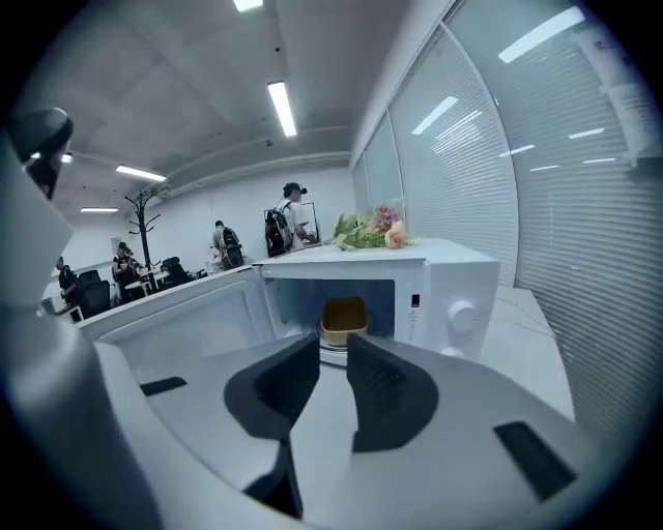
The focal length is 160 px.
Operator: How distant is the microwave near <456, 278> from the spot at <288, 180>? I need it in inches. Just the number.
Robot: 187.4
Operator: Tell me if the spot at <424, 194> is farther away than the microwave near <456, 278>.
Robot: yes
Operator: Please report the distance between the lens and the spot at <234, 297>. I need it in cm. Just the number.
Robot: 31.6
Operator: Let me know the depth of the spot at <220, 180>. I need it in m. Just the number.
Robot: 3.862
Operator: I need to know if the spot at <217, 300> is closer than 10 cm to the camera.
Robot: no
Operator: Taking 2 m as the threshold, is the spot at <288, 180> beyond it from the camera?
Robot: yes
